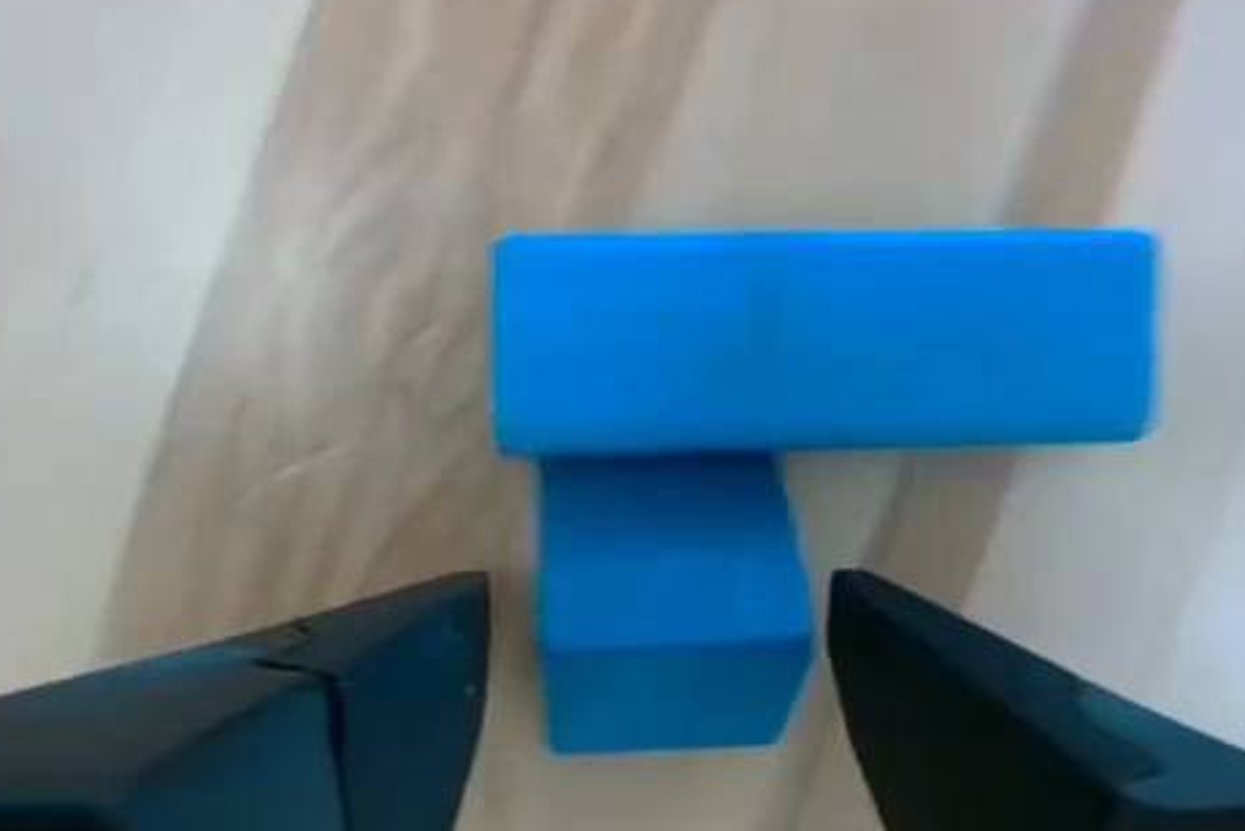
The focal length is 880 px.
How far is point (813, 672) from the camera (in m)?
0.119
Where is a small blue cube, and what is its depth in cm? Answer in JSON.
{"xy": [672, 596], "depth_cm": 9.8}
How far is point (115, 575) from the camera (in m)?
0.114
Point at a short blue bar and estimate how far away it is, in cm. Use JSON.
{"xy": [824, 339], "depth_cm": 9.9}
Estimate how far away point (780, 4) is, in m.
0.110
